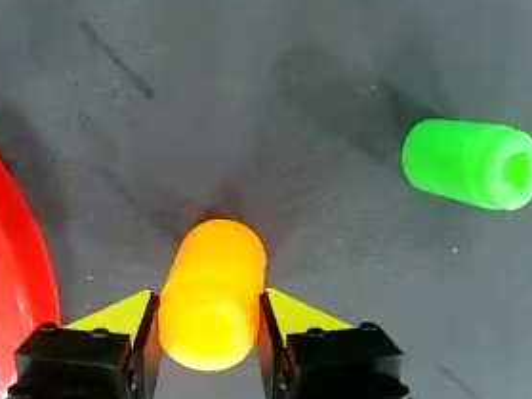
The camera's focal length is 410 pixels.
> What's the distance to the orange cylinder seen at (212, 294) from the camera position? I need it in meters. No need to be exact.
0.09 m
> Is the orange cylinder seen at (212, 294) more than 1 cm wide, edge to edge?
yes
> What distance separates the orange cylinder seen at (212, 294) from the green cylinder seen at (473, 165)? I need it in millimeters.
78 mm
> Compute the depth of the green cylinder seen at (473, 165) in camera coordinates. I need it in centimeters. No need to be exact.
10 cm
